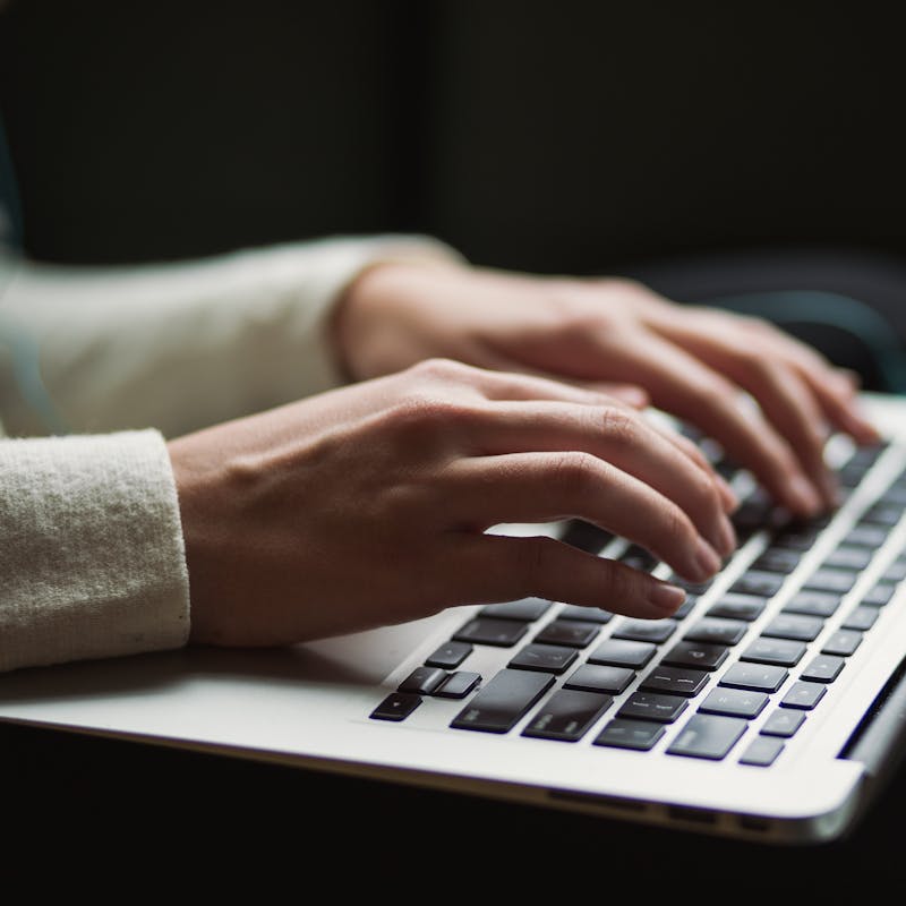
Estimate the camera's range to the black key located at (x=503, y=701). Measure in m. Just the number.
0.507
